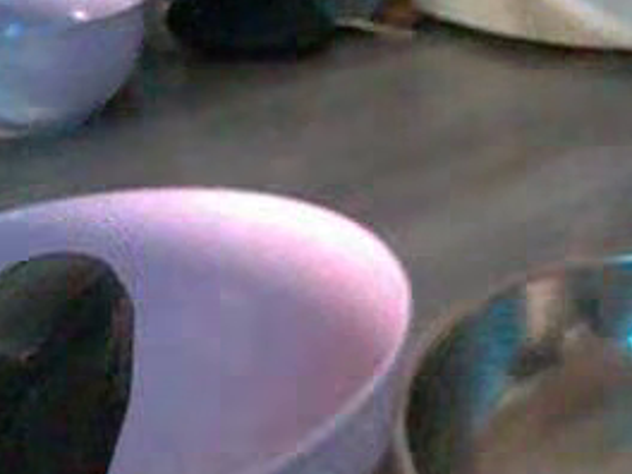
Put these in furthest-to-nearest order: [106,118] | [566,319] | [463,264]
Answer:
[106,118]
[463,264]
[566,319]

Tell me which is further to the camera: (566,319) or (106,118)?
(106,118)

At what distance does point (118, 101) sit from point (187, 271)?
1.140ft

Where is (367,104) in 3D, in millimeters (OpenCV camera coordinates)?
(29, -73, 539)

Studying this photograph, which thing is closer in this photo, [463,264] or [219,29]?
[463,264]

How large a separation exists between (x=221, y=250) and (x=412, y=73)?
1.177ft

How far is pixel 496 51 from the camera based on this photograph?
2.008ft

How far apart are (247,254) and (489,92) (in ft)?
1.058

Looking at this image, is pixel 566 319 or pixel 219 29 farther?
pixel 219 29

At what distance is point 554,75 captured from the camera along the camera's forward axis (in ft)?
1.820

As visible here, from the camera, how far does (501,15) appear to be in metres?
0.587

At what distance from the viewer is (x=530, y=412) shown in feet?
0.784

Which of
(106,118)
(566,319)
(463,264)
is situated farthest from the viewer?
(106,118)

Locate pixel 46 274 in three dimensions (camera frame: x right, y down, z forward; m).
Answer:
(-0.025, 0.004, 0.093)

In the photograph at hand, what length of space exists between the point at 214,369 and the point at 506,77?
0.373 m

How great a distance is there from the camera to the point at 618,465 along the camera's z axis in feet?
0.746

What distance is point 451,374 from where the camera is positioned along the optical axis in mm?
236

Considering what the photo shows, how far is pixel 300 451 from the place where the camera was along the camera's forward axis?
0.157 meters

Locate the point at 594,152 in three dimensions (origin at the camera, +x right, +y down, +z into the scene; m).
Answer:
(0.128, -0.039, 0.439)

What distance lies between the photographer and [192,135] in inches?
20.18

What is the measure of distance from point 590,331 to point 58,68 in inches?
13.31

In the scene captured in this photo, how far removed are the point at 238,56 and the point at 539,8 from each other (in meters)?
0.206

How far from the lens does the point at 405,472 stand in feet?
0.652
